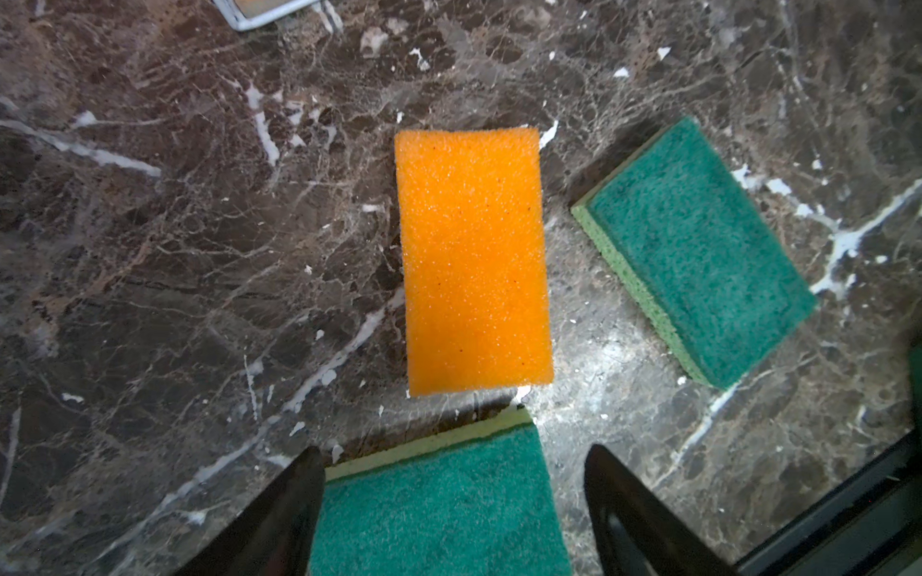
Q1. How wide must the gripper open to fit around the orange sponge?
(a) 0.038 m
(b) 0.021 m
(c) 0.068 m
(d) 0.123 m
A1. c

